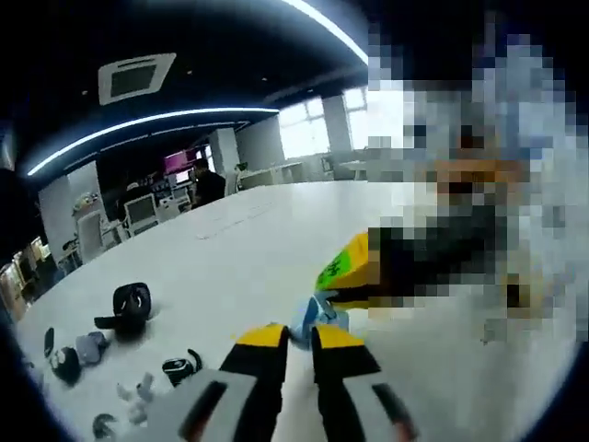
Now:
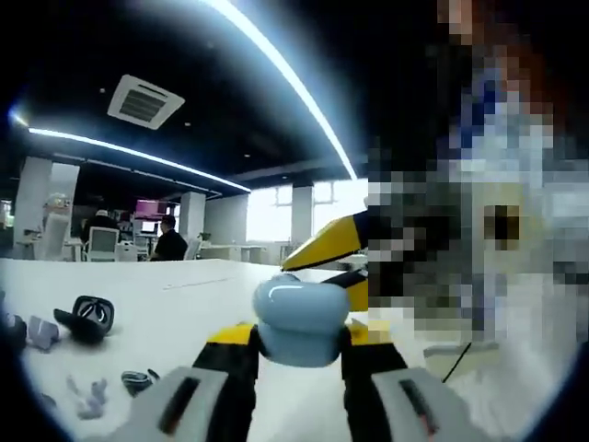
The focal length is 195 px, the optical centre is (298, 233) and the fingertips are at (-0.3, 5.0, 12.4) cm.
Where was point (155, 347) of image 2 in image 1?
[197, 317]
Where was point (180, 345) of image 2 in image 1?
[221, 308]
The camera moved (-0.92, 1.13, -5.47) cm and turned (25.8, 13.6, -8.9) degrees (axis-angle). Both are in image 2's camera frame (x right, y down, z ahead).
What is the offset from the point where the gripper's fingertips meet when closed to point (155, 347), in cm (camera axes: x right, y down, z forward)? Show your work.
Match in image 1: (197, 317)
Lens distortion: too large to triangulate
Estimated depth ≈ 16.2 cm
Right of the camera ≈ -18.1 cm
Down from the camera ≈ 14.4 cm
Offset = (right, down, depth) − fingertips = (-18.1, 14.4, 16.2) − (-0.3, 5.0, 12.4) = (-17.8, 9.4, 3.8) cm
Between the fingers? no
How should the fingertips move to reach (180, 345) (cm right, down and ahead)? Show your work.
Match in image 1: (221, 308)
Lens distortion: too large to triangulate
Estimated depth ≈ 18.6 cm
Right of the camera ≈ -15.2 cm
Down from the camera ≈ 14.5 cm
Offset = (right, down, depth) − fingertips = (-15.2, 14.5, 18.6) − (-0.3, 5.0, 12.4) = (-14.9, 9.5, 6.2) cm
Between the fingers? no
